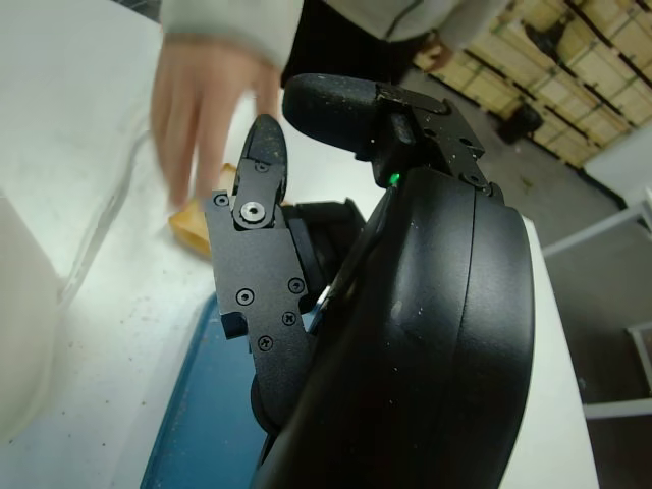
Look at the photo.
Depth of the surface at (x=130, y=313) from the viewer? 224 mm
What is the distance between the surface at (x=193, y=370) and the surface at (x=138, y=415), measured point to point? 41 mm
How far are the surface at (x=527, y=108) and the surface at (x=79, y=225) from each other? 3721 mm
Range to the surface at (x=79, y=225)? 234 mm
